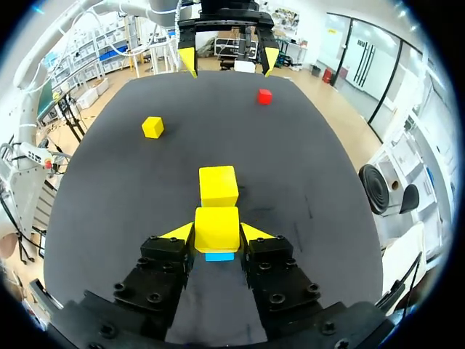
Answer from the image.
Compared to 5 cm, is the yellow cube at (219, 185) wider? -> No.
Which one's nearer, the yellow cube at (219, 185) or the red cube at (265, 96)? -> The yellow cube.
